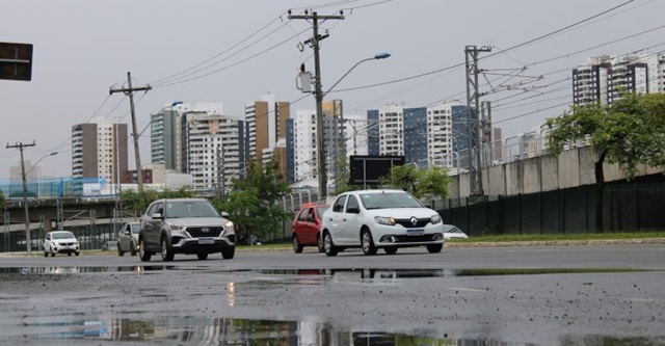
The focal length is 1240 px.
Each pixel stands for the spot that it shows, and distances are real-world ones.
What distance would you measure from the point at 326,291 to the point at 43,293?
13.0 ft

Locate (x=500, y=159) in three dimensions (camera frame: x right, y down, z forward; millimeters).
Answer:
(9023, -726, 66562)

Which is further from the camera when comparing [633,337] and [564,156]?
[564,156]

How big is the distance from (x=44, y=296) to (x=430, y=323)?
22.2 feet

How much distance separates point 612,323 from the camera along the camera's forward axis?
9188 mm

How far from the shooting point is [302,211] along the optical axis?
40500mm

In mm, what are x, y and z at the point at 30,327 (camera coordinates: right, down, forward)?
(-2471, 1267, 10133)

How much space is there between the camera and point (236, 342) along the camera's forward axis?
27.5 ft

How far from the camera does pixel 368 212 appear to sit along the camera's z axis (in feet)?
95.8

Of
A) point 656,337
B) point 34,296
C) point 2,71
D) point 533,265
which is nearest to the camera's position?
point 656,337

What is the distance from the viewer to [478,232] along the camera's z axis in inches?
2436

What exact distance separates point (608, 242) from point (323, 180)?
20959 mm

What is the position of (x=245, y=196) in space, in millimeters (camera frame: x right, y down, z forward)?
(-5436, 1497, 77562)

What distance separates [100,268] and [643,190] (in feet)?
102

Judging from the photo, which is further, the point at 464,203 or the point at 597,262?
the point at 464,203

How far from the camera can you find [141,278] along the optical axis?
62.9 ft

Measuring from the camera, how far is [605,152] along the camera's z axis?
49.7m

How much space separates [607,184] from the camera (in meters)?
55.4

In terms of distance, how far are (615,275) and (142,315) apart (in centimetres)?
672

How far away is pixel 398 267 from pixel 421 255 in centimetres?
776

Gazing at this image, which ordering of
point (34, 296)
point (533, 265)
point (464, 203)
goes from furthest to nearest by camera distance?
1. point (464, 203)
2. point (533, 265)
3. point (34, 296)

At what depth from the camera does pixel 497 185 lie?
66062 millimetres

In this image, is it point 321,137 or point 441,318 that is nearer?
point 441,318
